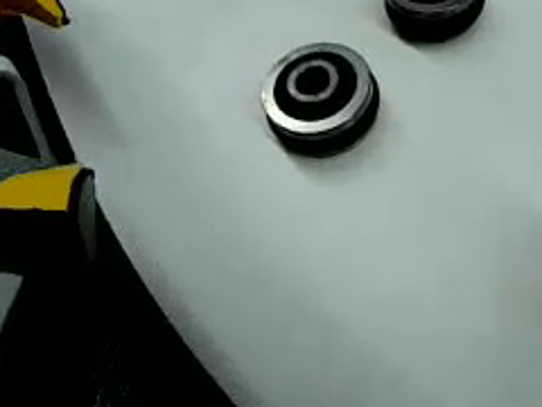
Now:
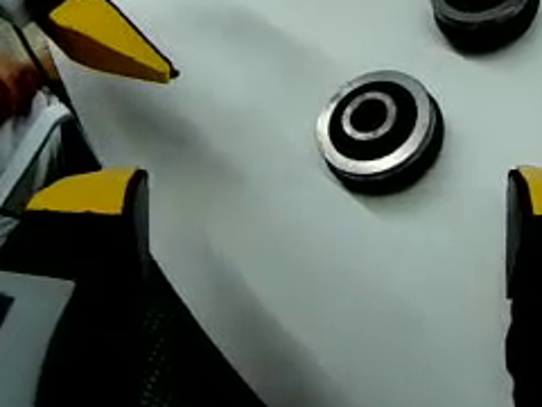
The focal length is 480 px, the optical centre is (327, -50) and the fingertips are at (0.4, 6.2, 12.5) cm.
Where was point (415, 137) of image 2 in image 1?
[351, 106]
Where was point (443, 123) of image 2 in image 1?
[379, 98]
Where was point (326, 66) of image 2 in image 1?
[275, 32]
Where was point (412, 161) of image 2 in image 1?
[346, 127]
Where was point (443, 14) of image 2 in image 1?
[394, 1]
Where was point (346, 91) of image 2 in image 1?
[294, 56]
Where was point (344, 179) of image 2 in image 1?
[281, 135]
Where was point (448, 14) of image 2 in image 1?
[398, 2]
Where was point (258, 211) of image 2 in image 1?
[194, 154]
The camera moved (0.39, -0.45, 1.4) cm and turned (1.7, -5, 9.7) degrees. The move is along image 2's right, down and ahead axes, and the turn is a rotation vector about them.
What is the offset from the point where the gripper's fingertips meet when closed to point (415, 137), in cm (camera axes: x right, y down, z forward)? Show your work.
Match in image 1: (351, 106)
Lens distortion: too large to triangulate
Depth by eye ≈ 14.3 cm
Right of the camera ≈ 2.8 cm
Down from the camera ≈ 6.0 cm
From the fingertips = (right, down, depth) − fingertips = (2.8, 6.0, 14.3) − (0.4, 6.2, 12.5) = (2.4, -0.2, 1.8) cm
Between the fingers? no
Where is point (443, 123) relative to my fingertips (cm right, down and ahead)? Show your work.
Match in image 1: (379, 98)
Lens distortion: too large to triangulate
Depth by eye ≈ 15.6 cm
Right of the camera ≈ 4.0 cm
Down from the camera ≈ 6.0 cm
From the fingertips = (right, down, depth) − fingertips = (4.0, 6.0, 15.6) − (0.4, 6.2, 12.5) = (3.6, -0.2, 3.1) cm
Between the fingers? no
